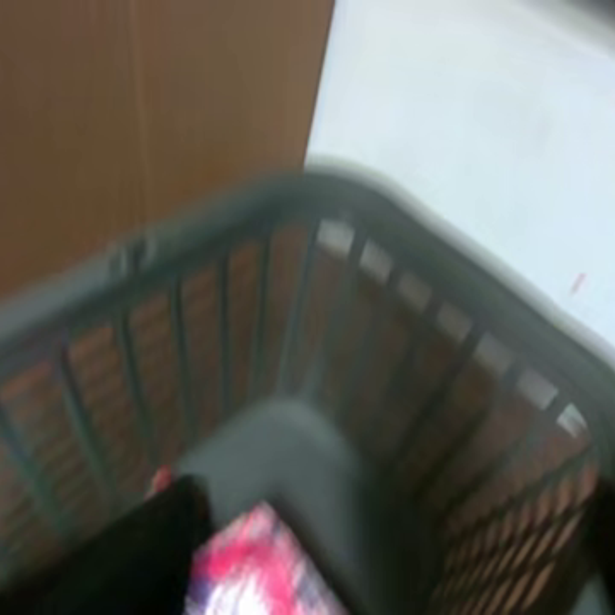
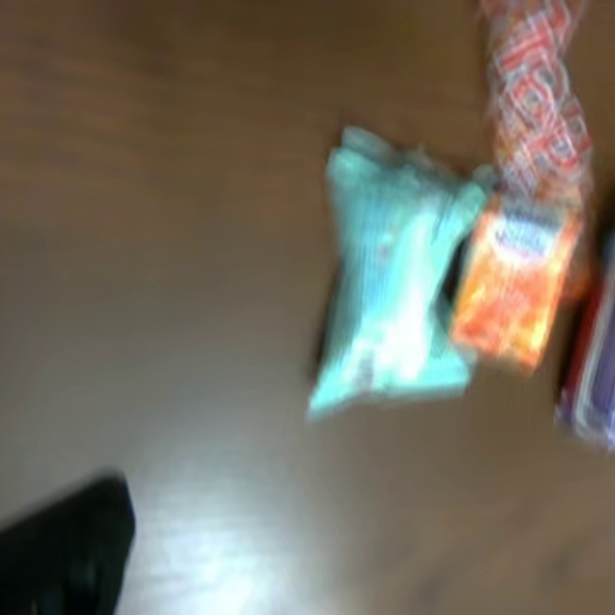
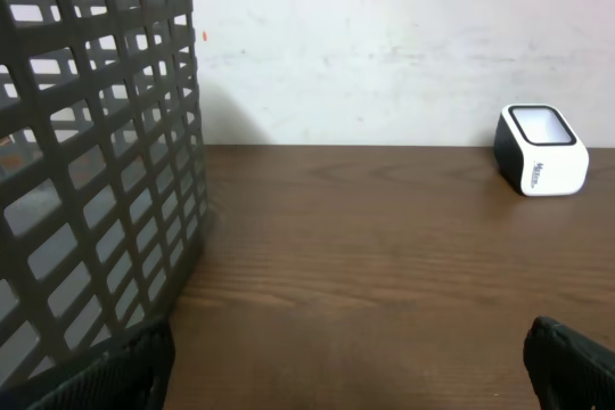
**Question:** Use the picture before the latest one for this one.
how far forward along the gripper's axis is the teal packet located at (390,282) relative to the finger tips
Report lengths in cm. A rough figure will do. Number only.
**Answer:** 17

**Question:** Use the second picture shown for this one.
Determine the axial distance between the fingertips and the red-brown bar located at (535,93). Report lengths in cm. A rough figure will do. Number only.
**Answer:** 22

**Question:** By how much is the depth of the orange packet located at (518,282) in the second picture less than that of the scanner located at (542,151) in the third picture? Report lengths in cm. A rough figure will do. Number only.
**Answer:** 16

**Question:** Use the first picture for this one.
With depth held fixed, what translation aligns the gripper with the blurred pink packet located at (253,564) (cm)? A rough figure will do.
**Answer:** left 10, down 26

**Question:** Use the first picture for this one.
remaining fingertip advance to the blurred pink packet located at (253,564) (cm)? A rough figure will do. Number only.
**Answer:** 20

